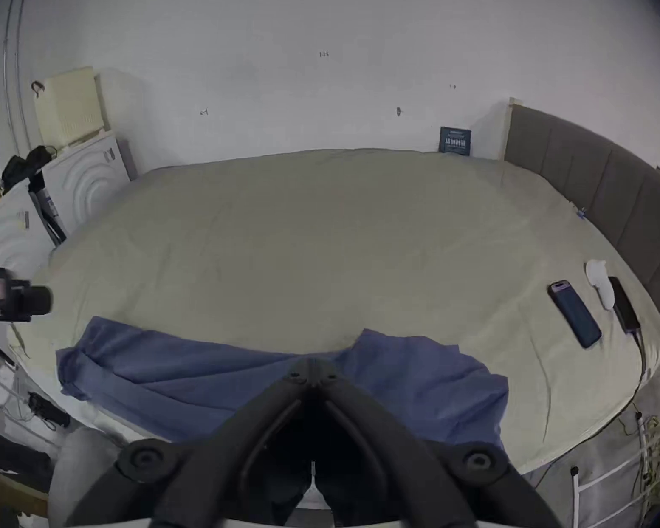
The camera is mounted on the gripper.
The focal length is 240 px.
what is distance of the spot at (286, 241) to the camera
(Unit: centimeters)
48.1 cm
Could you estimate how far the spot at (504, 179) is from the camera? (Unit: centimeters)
71.5 cm
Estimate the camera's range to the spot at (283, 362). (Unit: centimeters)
27.1 cm
